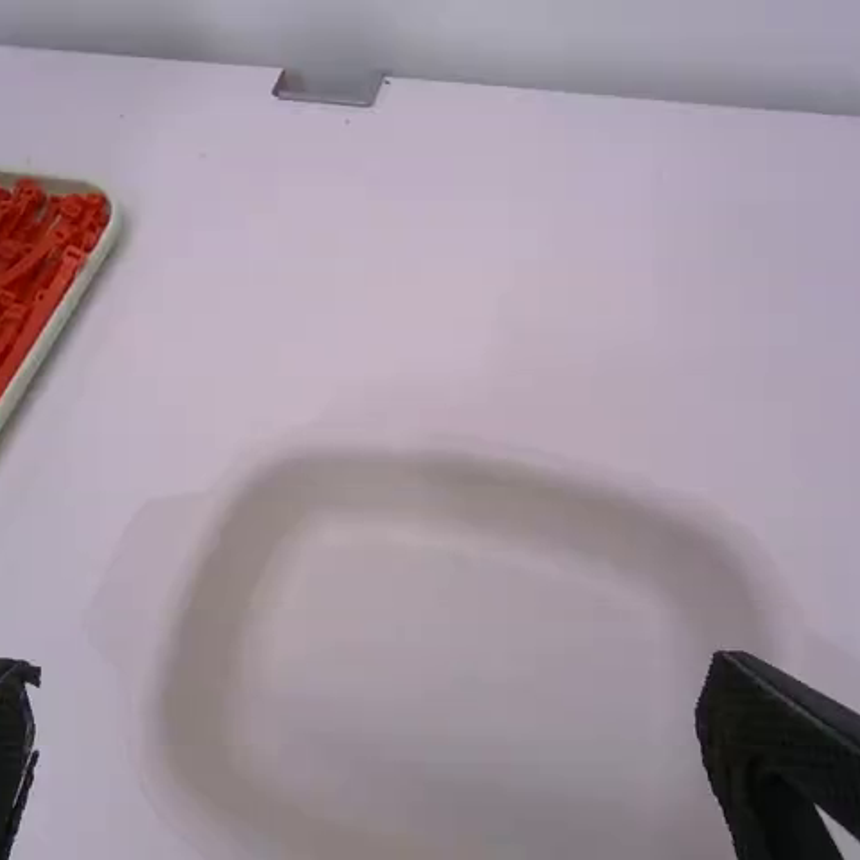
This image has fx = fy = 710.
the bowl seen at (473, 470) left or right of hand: right
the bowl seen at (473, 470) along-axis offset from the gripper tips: 15.1 cm
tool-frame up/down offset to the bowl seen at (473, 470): down: 4.7 cm
